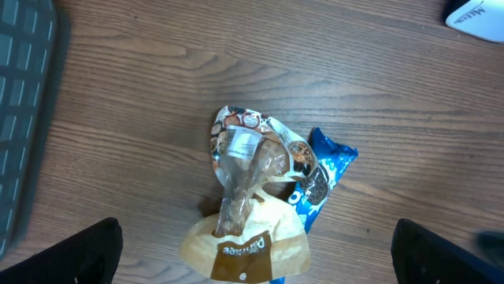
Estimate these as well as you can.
### how much left or right till im lined up with the white printed label at x=244, y=137
[inches] Answer in JSON. Count right as positive.
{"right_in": -0.4}

### how much left or right till im lined up with the snack packet at x=244, y=247
[inches] Answer in JSON. Use signs: + is right.
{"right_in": -0.4}

### After a 10 in push forward along its pointing axis, is the end effector still shy of the snack packet at x=244, y=247? Answer in JSON.
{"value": false}

